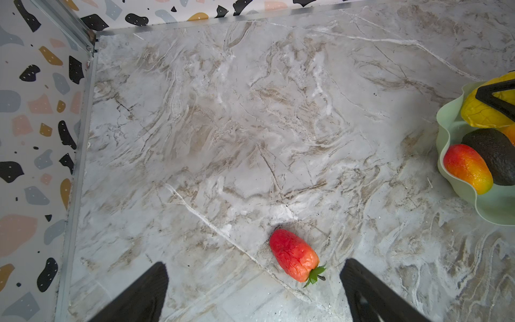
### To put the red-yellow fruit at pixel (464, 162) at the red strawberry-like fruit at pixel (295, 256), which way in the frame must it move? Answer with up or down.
down

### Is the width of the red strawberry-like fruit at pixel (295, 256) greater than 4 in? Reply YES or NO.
NO

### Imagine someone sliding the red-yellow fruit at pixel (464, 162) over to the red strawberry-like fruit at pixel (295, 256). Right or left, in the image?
left

